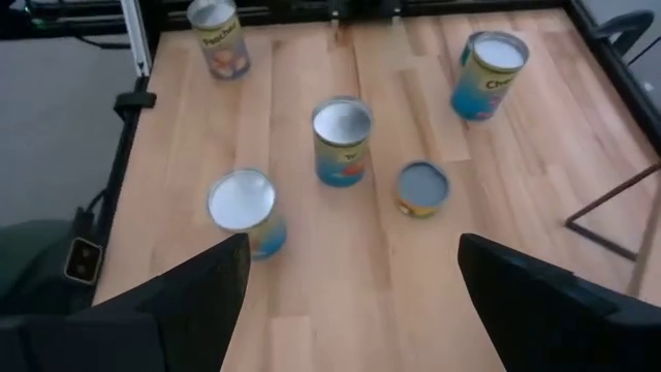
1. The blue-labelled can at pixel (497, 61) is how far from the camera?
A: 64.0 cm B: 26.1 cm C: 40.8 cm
C: 40.8 cm
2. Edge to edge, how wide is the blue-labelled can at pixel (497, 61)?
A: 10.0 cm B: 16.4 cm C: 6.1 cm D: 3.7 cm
C: 6.1 cm
